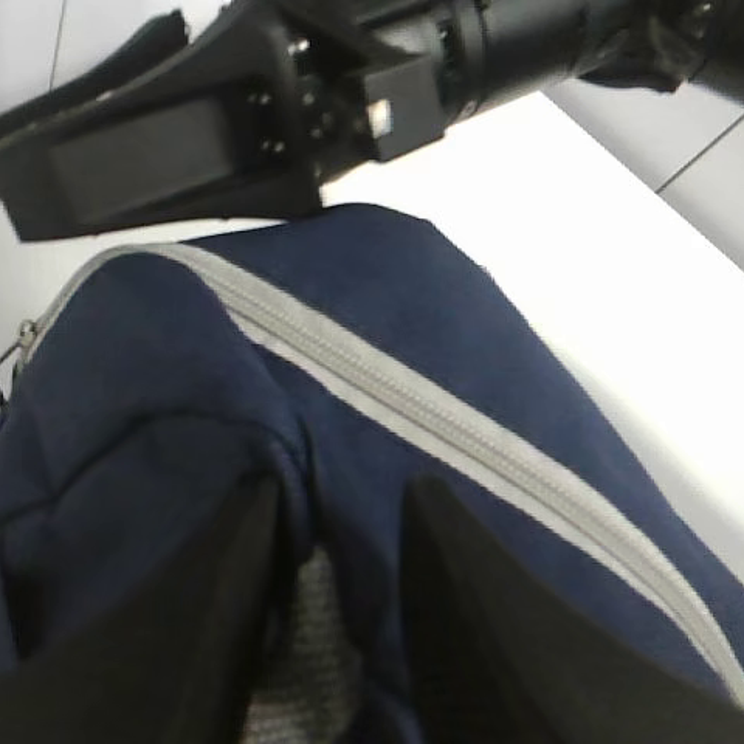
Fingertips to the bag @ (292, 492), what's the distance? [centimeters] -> 1.7
